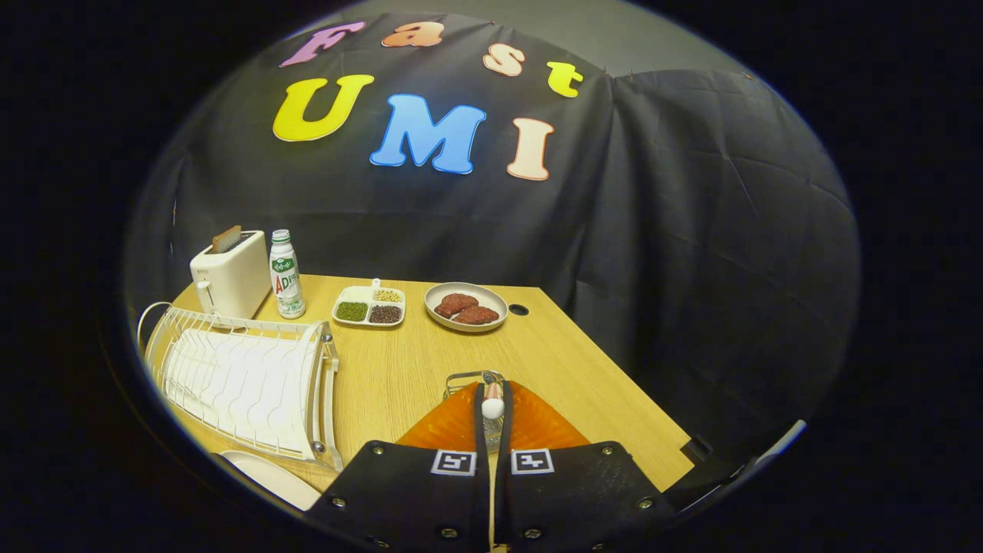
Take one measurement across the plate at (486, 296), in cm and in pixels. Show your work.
True size ≈ 20.7 cm
Opposite edges: (425, 297), (505, 317)
Size in pixels = √((505 − 425)² + (317 − 297)²) = 82 px
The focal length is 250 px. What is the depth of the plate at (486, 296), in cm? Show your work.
Distance from the camera = focal length × true size ÷ size in pixels = 250 × 20.7 ÷ 82 = 63.1 cm
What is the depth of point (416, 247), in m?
0.829
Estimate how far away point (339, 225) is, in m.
0.668
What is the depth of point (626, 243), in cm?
89.4
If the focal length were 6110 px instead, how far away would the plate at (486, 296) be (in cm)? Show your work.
Distance from the camera = focal length × true size ÷ size in pixels = 6110 × 20.7 ÷ 82 = 1542.4 cm
